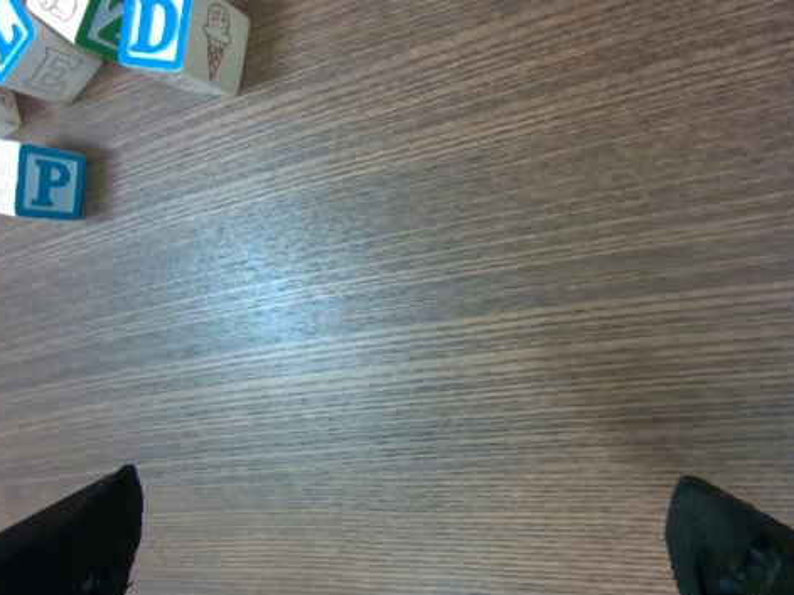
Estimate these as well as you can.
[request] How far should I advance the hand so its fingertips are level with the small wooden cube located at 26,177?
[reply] The small wooden cube located at 26,177: 14.7 cm.
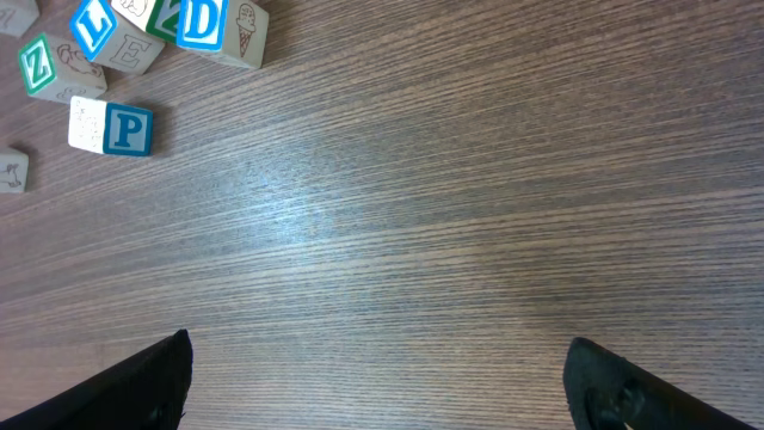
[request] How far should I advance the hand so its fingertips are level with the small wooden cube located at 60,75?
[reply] The small wooden cube located at 60,75: 17.0 cm.
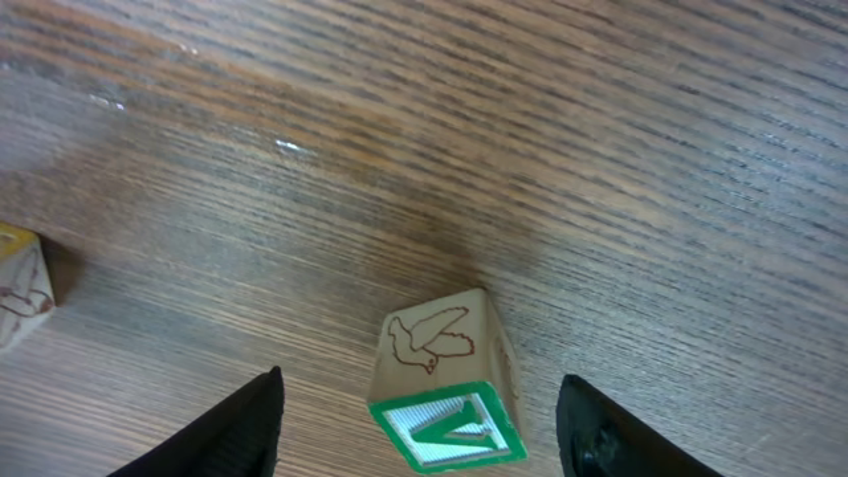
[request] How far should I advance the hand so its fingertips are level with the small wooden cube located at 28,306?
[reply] The small wooden cube located at 28,306: 3.0 cm.
